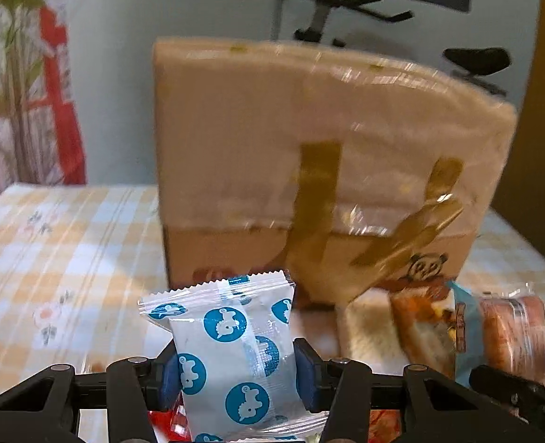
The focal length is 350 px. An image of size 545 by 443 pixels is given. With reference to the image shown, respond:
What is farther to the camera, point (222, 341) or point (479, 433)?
point (222, 341)

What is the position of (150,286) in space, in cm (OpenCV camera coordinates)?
(-11.9, 6.3, 32.6)

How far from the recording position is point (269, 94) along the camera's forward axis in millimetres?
213

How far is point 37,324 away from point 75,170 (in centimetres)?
60.6

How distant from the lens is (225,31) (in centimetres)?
138.2

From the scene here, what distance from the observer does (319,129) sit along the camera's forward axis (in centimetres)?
23.0

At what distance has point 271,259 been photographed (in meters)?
0.282

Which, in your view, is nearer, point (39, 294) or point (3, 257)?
point (39, 294)

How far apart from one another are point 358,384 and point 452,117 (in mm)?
228

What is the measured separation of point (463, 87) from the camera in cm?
22.9

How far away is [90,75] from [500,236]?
3.906ft

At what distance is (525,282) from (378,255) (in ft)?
0.992

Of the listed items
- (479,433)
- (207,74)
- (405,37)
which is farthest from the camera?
(405,37)

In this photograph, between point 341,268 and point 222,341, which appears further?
point 341,268

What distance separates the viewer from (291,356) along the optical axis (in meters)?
0.130

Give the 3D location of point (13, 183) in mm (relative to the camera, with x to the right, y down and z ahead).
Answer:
(-489, -88, 537)

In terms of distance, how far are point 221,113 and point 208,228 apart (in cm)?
8.7

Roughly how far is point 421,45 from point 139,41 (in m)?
1.092

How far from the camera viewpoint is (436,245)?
30.4 cm

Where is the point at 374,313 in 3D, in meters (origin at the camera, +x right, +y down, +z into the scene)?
(0.088, 0.076, 0.284)

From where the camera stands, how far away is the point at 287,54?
0.204 metres

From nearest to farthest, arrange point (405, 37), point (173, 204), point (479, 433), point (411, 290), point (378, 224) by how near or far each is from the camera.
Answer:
point (479, 433), point (173, 204), point (378, 224), point (411, 290), point (405, 37)

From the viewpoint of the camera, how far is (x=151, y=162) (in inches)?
53.00
